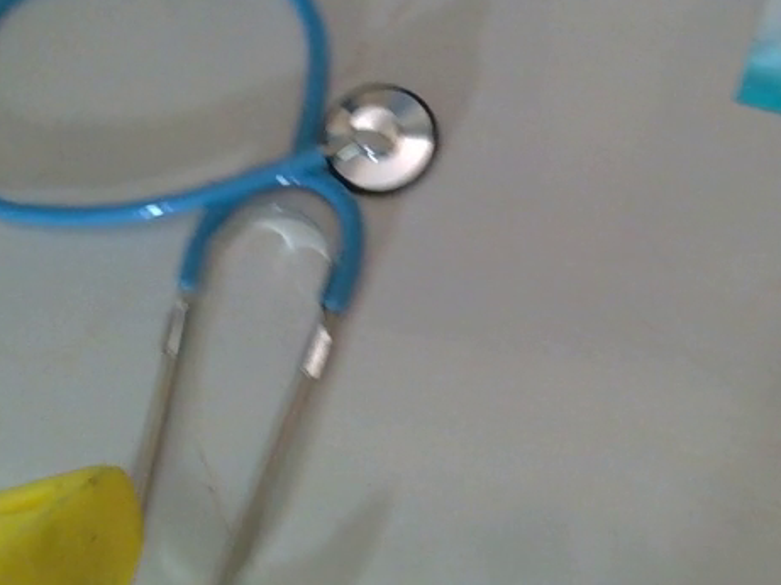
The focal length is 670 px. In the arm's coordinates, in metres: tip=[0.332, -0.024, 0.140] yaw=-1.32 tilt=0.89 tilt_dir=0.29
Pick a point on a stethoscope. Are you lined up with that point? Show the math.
Stethoscope: at (243, 189)
Where the gripper would land if lowered vertically: (493, 535)
Gap right in the picture ~ -0.091 m
Gap up in the picture ~ 0.121 m
Picture right, in the arm's axes = (cos(yaw), sin(yaw)) = (cos(-1.32), sin(-1.32)) = (0.248, -0.969)
Picture up, in the arm's axes = (-sin(yaw), cos(yaw)) = (0.969, 0.248)
Move = gap right * picture right + gap up * picture up = -0.091 * (0.248, -0.969) + 0.121 * (0.969, 0.248) = (0.095, 0.118) m
Target = tip + move = (0.332, -0.024) + (0.095, 0.118) = (0.427, 0.094) m
Length of the move = sqrt(0.095**2 + 0.118**2) = 0.151 m
Lined up (within 0.02 m)? 0.151 >= 0.02, so no
